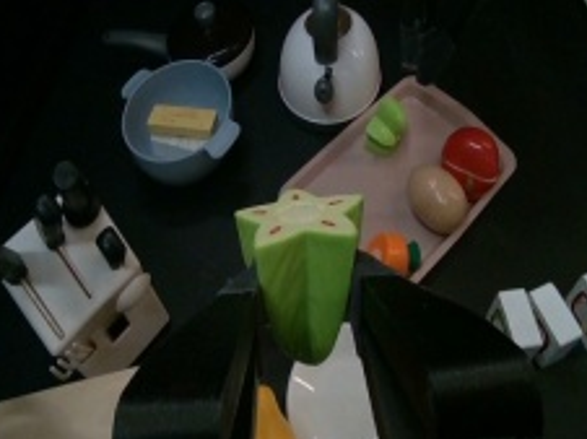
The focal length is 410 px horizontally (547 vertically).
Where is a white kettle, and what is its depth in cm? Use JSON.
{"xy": [328, 61], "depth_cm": 43.3}
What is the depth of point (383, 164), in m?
0.442
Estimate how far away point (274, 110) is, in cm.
49.2
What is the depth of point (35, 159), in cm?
48.4
